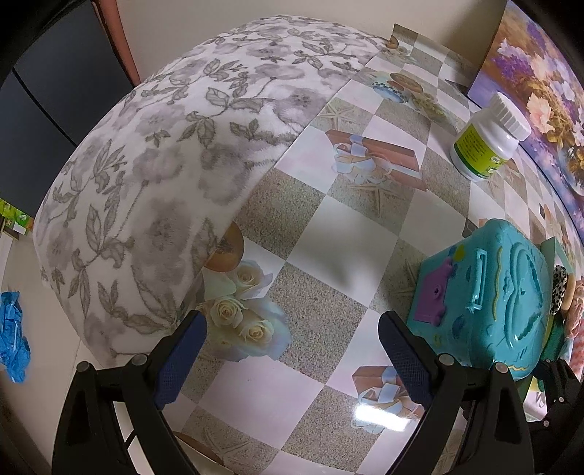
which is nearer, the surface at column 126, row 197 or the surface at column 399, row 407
surface at column 399, row 407
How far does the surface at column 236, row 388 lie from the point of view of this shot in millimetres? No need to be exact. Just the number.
130
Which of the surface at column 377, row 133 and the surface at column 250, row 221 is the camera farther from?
surface at column 377, row 133
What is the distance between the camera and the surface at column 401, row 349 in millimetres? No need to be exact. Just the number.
83
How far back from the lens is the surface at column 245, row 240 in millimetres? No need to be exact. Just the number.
158
